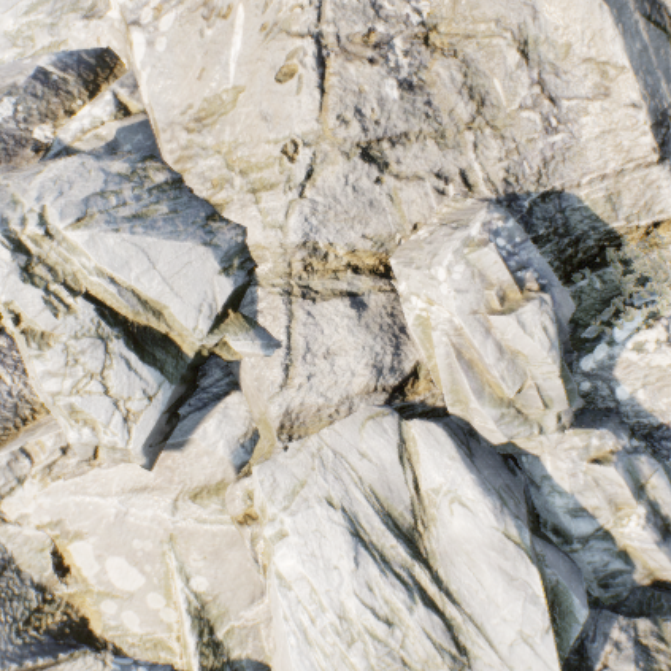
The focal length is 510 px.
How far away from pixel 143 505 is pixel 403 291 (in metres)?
6.47

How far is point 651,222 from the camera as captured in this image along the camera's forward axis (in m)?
9.40

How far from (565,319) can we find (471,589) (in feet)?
15.4

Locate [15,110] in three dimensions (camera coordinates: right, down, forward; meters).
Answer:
(-6.98, -4.92, 10.36)

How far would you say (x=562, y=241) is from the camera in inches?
380

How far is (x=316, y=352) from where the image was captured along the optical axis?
9466 millimetres

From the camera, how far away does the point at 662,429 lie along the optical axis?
9.85m

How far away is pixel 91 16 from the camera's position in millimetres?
10670

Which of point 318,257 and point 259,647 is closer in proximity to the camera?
point 318,257

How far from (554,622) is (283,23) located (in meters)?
11.4

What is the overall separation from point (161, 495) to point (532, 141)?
9775 mm

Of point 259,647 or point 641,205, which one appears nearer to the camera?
point 641,205

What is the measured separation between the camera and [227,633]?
10.2 metres

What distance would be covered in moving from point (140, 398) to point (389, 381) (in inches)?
179

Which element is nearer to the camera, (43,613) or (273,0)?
(273,0)

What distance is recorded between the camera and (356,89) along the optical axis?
9.10 meters

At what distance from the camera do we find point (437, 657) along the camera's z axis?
8.60m

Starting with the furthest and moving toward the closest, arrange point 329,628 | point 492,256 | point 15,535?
1. point 15,535
2. point 329,628
3. point 492,256

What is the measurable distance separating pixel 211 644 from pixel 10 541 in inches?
172

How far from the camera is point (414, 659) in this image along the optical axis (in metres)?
8.68

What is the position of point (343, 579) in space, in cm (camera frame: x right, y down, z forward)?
(11, 401, 891)

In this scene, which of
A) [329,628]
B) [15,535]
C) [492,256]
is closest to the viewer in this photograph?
[492,256]

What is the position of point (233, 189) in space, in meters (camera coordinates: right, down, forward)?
(-1.98, -2.87, 9.57)
